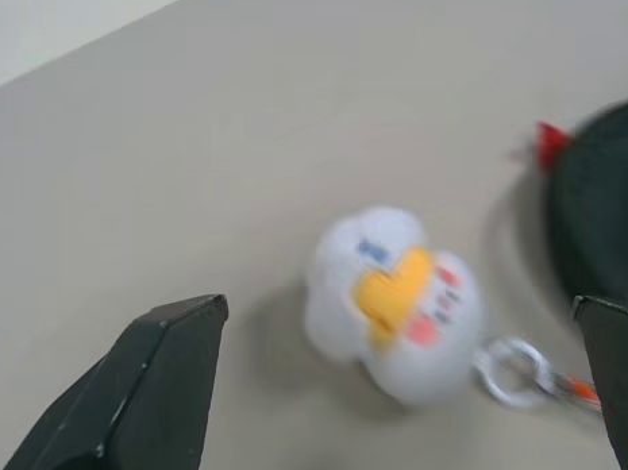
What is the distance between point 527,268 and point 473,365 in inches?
2.18

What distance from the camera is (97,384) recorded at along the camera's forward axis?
2.65 inches

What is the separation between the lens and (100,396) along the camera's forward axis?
0.215 ft

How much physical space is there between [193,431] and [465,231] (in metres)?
0.169

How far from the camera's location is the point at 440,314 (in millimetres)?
162

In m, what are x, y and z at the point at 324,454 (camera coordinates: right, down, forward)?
(0.003, 0.070, 0.166)

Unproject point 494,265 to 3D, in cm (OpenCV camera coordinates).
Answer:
(7.4, 1.3, 21.2)

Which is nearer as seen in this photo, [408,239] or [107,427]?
[107,427]

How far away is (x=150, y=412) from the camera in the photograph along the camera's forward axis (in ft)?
0.224

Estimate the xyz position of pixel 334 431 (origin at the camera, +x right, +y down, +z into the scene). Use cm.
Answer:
(0.7, 6.5, 17.2)

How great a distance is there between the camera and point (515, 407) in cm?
17.0

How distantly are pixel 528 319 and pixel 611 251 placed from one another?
4.3cm

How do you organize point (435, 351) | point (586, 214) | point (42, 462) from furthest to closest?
1. point (586, 214)
2. point (435, 351)
3. point (42, 462)

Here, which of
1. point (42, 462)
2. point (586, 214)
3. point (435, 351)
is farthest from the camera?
point (586, 214)

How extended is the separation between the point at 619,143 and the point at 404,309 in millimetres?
150

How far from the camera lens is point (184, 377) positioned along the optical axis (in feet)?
0.262

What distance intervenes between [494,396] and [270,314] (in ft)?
0.294

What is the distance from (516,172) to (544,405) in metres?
0.119

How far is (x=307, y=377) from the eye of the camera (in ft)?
0.619

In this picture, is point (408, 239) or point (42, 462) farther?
point (408, 239)

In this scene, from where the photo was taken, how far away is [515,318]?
0.194 meters

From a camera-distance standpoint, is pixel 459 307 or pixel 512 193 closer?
pixel 459 307

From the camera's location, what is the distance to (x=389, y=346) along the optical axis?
16.2cm
